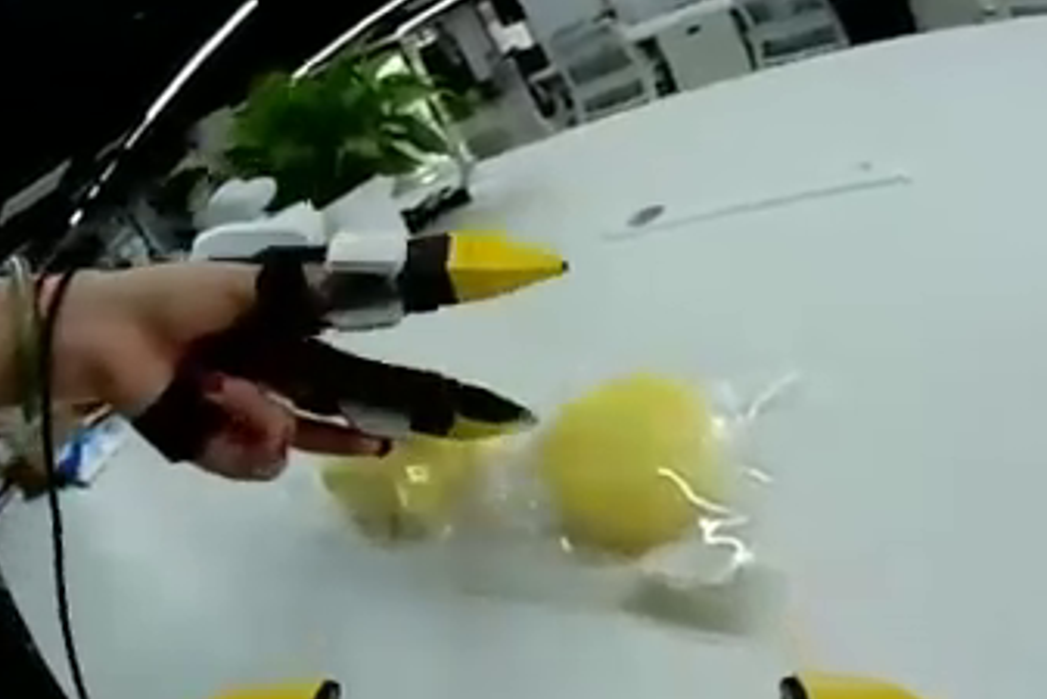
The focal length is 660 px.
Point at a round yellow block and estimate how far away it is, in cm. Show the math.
Location: (629, 458)
Opposite edges: (553, 498), (711, 433)
Apparent size = sqrt((711 - 553)**2 + (498 - 433)**2) = 171 px
True size ~ 7.1 cm
Depth = focal length * true size / apparent size = 660 * 7.1 / 171 = 27.4 cm
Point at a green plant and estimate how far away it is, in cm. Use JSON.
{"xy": [340, 128], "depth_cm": 75.9}
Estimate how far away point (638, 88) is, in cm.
307.0
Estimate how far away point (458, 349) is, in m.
0.542
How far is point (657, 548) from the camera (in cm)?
26.1
